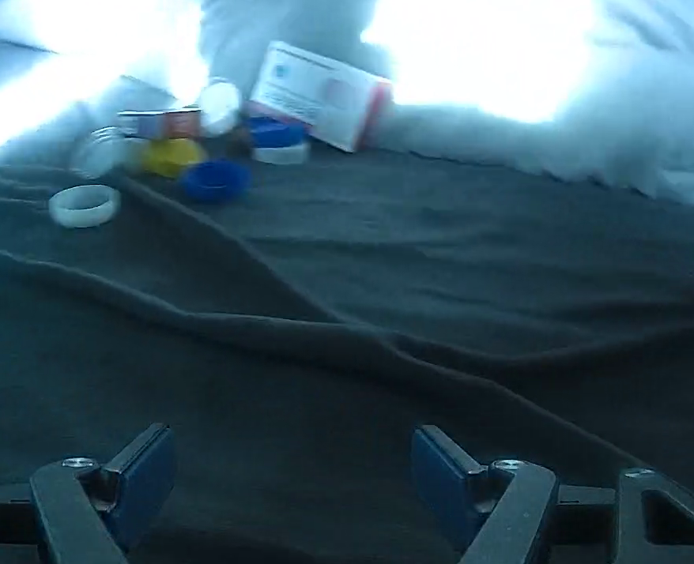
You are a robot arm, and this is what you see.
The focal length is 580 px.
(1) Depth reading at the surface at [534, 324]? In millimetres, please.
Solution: 273mm
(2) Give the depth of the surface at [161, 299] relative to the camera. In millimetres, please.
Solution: 277mm
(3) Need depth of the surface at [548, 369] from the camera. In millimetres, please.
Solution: 243mm
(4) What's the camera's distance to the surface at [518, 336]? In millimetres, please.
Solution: 266mm
